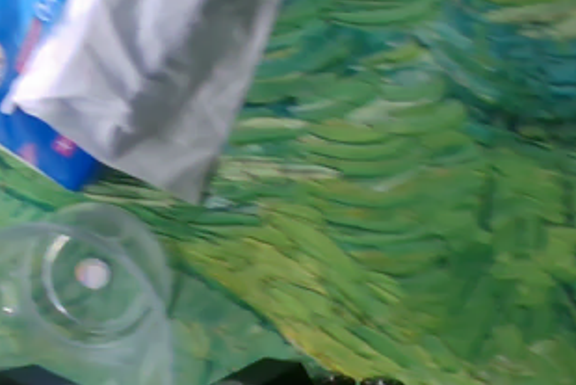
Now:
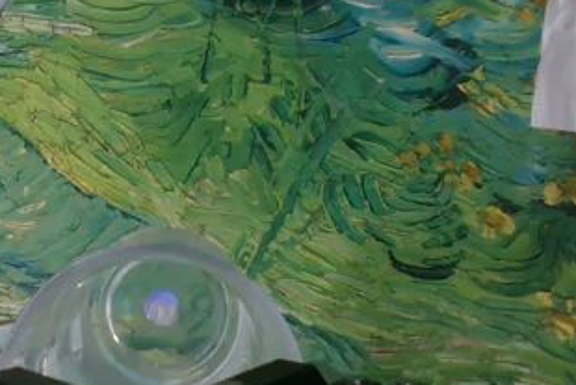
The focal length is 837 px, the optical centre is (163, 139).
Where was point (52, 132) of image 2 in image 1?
[293, 304]
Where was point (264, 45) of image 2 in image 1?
[563, 178]
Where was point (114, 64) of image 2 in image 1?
[366, 213]
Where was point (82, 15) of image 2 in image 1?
[321, 154]
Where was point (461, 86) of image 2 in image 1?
out of view
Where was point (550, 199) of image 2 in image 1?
out of view
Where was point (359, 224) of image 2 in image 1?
out of view
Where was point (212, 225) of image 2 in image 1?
out of view
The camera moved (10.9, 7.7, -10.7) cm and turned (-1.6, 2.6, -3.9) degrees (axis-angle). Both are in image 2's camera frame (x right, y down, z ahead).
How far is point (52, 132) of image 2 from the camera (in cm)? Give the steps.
In image 1: (293, 304)
Lens distortion: small
Corrected for the turn = (293, 304) rotated by (1.6, -2.6, 3.9) degrees = (243, 286)
Shift in x = 243 - 52 = 191 px
Pixels from centre = 243 - 163 = 80 px
Depth = (focal length · move right - pixels from centre · move ahead) / shift = (837 · 10.9 - 80 · (-10.7)) / 191 = (9123.3 - (-856)) / 191 = 9979.3 / 191 = 52.2 cm
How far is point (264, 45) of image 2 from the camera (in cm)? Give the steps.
In image 1: (563, 178)
Lens distortion: small
Corrected for the turn = (563, 178) rotated by (1.6, -2.6, 3.9) degrees = (514, 179)
Shift in x = 514 - 264 = 250 px
Pixels from centre = 514 - 163 = 351 px
Depth = (focal length · move right - pixels from centre · move ahead) / shift = (837 · 10.9 - 351 · (-10.7)) / 250 = (9123.3 - (-3755.7)) / 250 = 12879 / 250 = 51.5 cm
